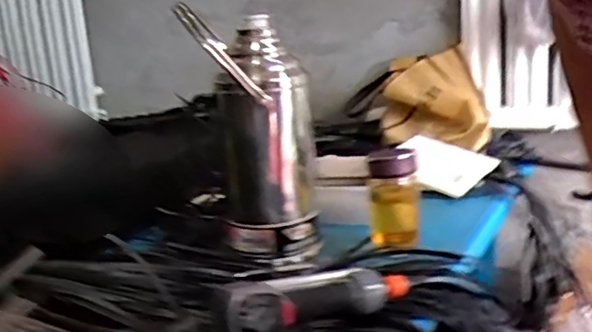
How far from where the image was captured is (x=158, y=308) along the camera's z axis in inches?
30.85

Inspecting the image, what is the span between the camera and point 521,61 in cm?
141.4

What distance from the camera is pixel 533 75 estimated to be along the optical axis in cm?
140.5

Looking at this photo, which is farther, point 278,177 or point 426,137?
point 426,137

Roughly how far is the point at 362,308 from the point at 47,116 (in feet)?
4.238

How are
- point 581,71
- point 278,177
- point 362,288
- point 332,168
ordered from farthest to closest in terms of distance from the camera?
point 332,168 → point 278,177 → point 362,288 → point 581,71

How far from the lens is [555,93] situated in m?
1.385

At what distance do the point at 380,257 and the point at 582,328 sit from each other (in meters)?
0.577

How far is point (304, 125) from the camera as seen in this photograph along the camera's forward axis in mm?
972

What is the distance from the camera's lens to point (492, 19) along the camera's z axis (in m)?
1.431

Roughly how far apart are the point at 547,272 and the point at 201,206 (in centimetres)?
69.4

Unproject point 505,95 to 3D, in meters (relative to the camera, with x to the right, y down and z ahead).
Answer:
(0.477, -0.162, 1.440)

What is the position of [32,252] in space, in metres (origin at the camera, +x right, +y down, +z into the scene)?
(-0.240, 0.078, 0.574)

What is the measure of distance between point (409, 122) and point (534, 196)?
1.018ft

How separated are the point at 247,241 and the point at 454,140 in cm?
62.5

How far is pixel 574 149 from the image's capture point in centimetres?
137.7

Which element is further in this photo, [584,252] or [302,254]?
[584,252]

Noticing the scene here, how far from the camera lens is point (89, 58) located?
6.290ft

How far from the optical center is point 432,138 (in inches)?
55.32

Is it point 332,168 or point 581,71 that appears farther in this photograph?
point 332,168

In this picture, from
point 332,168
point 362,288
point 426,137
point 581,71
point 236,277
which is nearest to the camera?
point 581,71

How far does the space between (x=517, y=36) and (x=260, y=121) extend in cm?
73.3

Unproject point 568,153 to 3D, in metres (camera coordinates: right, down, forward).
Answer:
(0.594, -0.027, 1.376)
